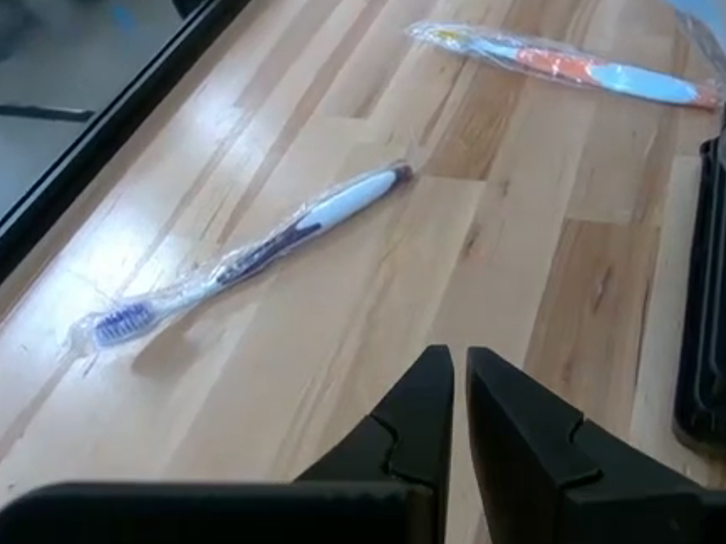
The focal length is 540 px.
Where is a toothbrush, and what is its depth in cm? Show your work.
Location: (133, 319)
Endpoints: (93, 338), (412, 171)
Size in pixels = √((412 − 93)² + (338 − 171)²) = 360 px
Actual size ≈ 18.7 cm
Depth = focal length × actual size ÷ size in pixels = 540 × 18.7 ÷ 360 = 28.1 cm
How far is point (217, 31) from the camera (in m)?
0.465
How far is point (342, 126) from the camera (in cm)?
35.2
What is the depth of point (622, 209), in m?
0.262
